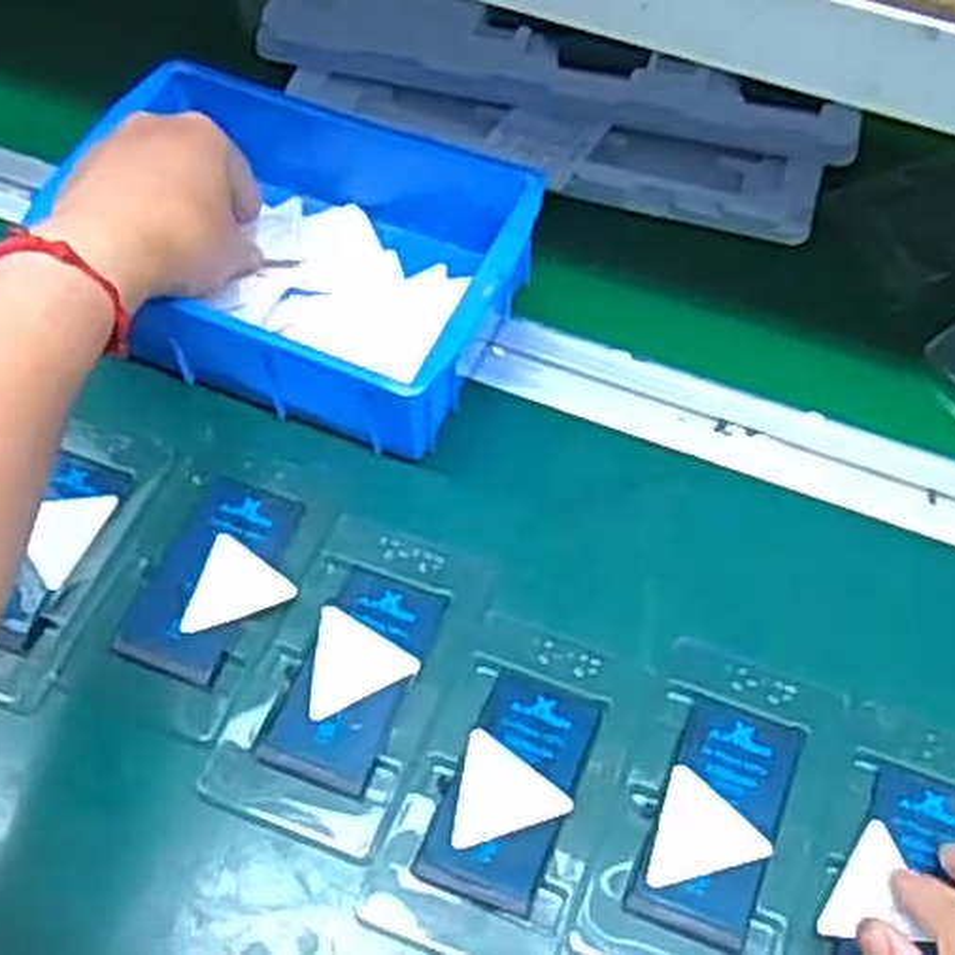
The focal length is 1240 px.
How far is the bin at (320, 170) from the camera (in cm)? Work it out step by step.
Endpoints: (58, 166), (499, 326)
Actual size ≈ 21.2 cm
Size in pixels = √((499 − 58)² + (326 − 166)²) = 469 px
Distance = focal length × actual size / size in pixels = 1240 × 21.2 / 469 = 56.1 cm
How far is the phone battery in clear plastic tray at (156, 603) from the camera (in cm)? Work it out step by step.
Endpoints: (276, 458), (137, 721)
Actual size ≈ 12.2 cm
Size in pixels = √((276 − 137)² + (721 − 458)²) = 297 px
Distance = focal length × actual size / size in pixels = 1240 × 12.2 / 297 = 50.9 cm
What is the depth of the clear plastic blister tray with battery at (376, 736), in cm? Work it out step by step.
Endpoints: (413, 536), (278, 831)
Actual size ≈ 12.9 cm
Size in pixels = √((413 − 278)² + (831 − 536)²) = 324 px
Distance = focal length × actual size / size in pixels = 1240 × 12.9 / 324 = 49.4 cm
